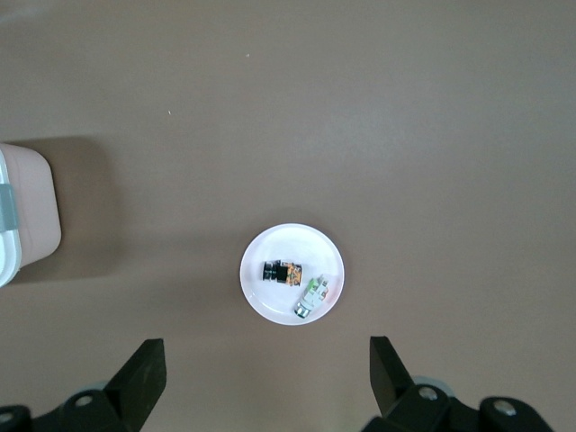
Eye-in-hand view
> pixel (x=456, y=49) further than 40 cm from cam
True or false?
True
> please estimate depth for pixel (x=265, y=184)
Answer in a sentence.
The distance between the lens and pixel (x=265, y=184) is 61.3 cm.
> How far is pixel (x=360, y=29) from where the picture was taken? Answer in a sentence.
The distance between the lens and pixel (x=360, y=29) is 57.7 cm.
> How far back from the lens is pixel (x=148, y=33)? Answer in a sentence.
The distance from the camera to pixel (x=148, y=33) comes out to 58.6 cm.
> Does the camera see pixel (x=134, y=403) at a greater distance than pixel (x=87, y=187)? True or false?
False
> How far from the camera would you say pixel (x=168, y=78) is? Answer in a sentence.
Pixel (x=168, y=78) is at a depth of 59.5 cm.
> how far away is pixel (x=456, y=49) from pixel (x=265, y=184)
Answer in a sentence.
Measured in 3D, the distance from pixel (x=265, y=184) to pixel (x=456, y=49) is 39.1 cm.
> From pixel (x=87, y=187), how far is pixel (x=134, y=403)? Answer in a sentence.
The Euclidean distance from pixel (x=87, y=187) to pixel (x=134, y=403) measures 60.1 cm.
